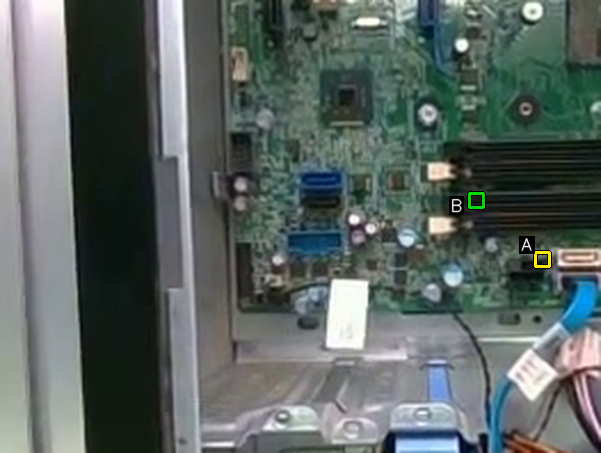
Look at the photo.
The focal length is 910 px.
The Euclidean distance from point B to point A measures 0.04 meters.
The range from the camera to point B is 0.35 meters.
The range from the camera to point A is 0.35 meters.
